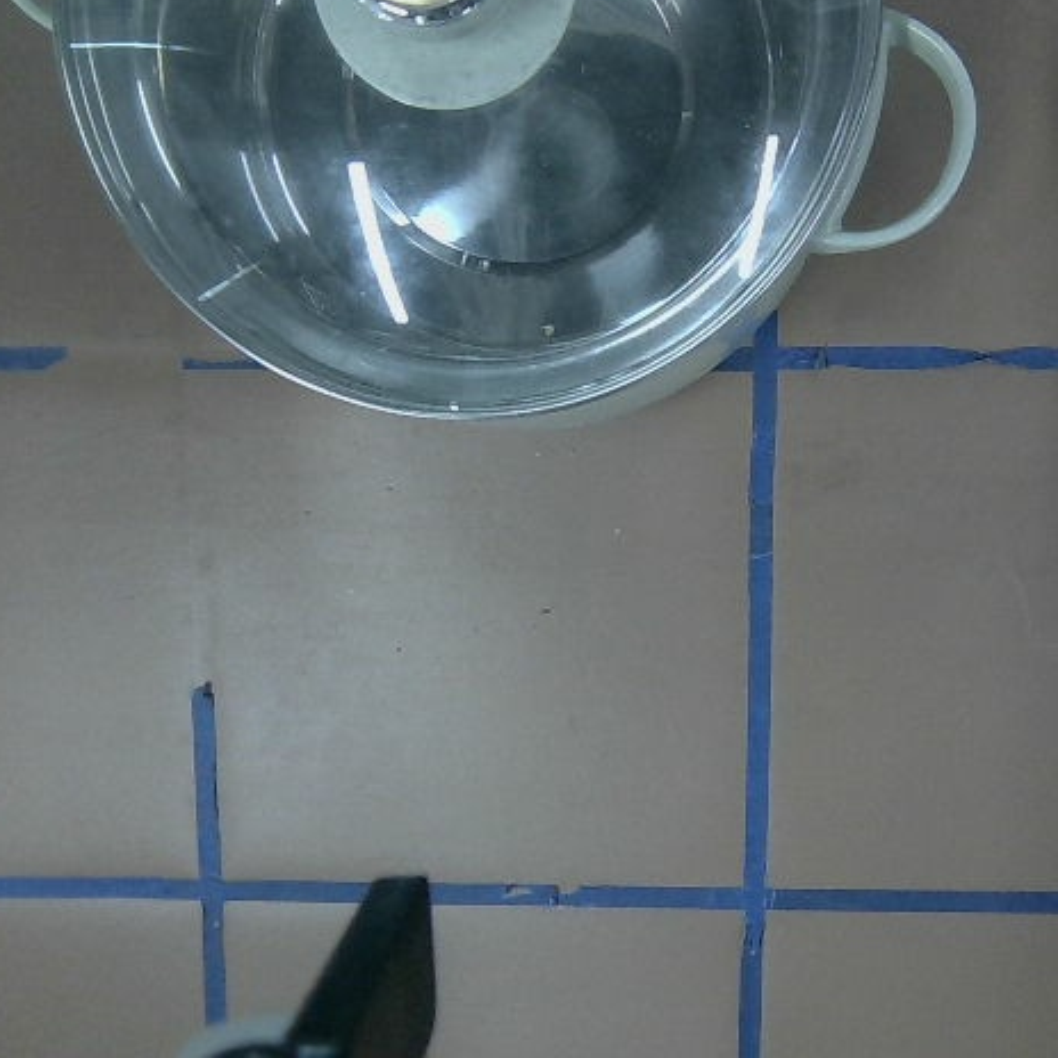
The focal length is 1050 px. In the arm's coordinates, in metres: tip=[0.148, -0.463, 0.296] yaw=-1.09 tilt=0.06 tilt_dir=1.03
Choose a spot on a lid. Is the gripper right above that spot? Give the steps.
Lid: pixel (452, 190)
Going straight down, the gripper lands at: (722, 617)
Gap right in the picture ≈ -0.104 m
Gap up in the picture ≈ 0.176 m
Picture right, in the arm's axes = (cos(yaw), sin(yaw)) = (cos(-1.09), sin(-1.09)) = (0.462, -0.887)
Picture up, in the arm's axes = (-sin(yaw), cos(yaw)) = (0.887, 0.462)
Move = gap right · picture right + gap up · picture up = -0.104 · (0.462, -0.887) + 0.176 · (0.887, 0.462) = (0.108, 0.174) m
New position = tip + move = (0.148, -0.463) + (0.108, 0.174) = (0.256, -0.289) m
Length of the move = √(0.108² + 0.174²) = 0.205 m
Lined up (within 0.02 m)? 0.205 ≥ 0.02, so no
